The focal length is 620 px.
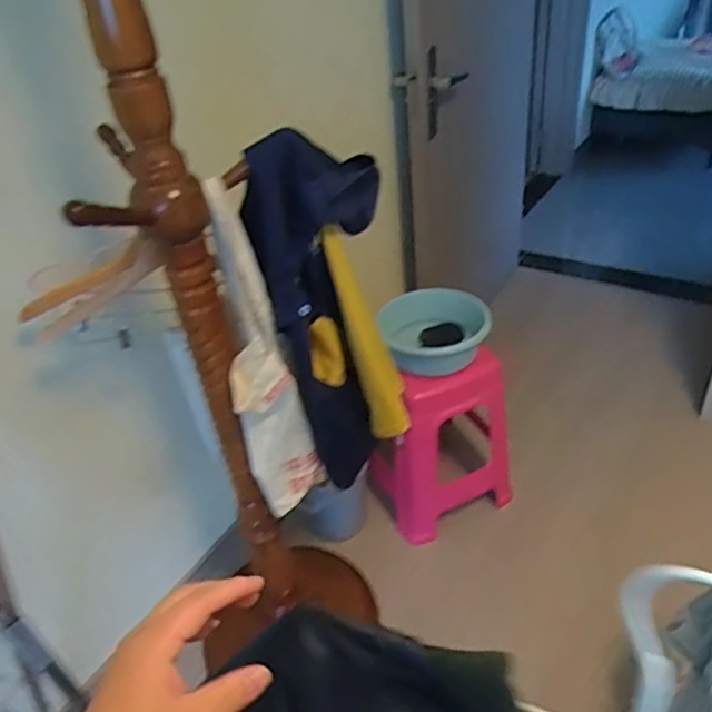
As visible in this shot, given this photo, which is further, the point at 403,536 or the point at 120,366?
the point at 403,536

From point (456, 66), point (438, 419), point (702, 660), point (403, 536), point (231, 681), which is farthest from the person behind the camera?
point (456, 66)

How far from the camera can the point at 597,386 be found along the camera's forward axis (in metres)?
1.992

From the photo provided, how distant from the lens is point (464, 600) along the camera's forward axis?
1.531m

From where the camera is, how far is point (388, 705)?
1.070 ft

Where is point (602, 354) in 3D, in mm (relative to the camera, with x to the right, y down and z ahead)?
(834, -6, 2086)

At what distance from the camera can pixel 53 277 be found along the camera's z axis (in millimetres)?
935

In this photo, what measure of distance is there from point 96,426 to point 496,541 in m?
1.028

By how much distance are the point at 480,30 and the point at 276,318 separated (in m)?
1.423

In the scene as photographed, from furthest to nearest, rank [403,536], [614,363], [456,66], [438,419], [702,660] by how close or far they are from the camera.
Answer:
[614,363] → [456,66] → [403,536] → [438,419] → [702,660]

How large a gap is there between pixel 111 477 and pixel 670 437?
4.864 ft

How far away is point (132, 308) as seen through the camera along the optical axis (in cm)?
94.9

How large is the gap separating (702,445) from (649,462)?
15.0 centimetres

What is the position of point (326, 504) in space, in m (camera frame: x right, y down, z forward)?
(-0.074, 0.371, 1.539)

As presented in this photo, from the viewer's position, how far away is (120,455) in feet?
3.691

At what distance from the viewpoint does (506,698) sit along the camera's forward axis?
0.265 meters

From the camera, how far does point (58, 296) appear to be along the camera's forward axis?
0.913m

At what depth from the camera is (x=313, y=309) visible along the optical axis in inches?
35.80

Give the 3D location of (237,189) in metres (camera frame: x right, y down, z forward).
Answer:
(-0.169, -0.237, 0.879)

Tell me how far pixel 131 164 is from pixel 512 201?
2.028 metres

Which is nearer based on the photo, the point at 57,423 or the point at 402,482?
the point at 57,423

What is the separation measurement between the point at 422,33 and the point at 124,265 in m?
1.070

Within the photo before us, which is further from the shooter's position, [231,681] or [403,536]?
[403,536]
